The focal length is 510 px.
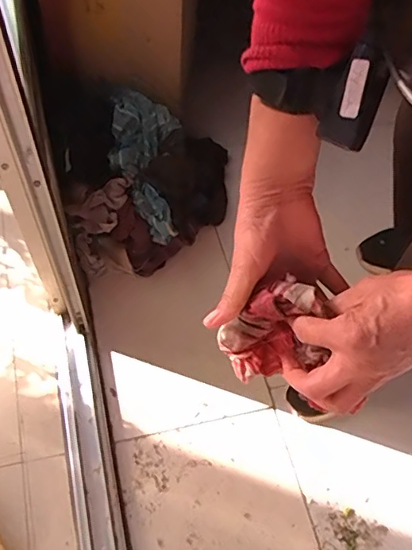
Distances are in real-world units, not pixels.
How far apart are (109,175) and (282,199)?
626 mm

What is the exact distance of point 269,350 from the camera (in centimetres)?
47.2

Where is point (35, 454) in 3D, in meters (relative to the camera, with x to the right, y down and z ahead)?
(-0.279, 0.293, 0.811)

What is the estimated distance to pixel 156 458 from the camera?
0.82m

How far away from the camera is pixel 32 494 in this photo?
30.80 inches

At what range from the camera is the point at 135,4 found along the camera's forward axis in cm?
88.5

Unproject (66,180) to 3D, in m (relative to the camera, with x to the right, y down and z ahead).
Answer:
(-0.255, -0.171, 0.932)

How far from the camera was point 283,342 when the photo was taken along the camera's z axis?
458mm

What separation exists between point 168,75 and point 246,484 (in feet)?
2.47

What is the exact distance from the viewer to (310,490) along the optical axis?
81.9cm

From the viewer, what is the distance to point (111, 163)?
945 millimetres

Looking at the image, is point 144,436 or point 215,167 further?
point 215,167

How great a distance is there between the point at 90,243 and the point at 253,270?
2.074ft

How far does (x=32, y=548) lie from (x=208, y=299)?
22.27 inches

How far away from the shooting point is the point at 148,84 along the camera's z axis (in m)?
0.98

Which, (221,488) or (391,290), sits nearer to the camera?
(391,290)

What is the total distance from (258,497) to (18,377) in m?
0.46

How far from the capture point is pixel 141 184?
0.92 m

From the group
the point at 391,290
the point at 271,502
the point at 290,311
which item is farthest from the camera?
the point at 271,502

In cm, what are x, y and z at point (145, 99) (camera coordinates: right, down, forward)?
(-11.3, -32.5, 96.3)

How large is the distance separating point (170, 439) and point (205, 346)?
0.24m

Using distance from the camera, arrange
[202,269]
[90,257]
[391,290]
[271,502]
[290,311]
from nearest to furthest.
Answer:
[391,290], [290,311], [271,502], [90,257], [202,269]

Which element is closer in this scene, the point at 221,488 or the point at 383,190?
the point at 221,488
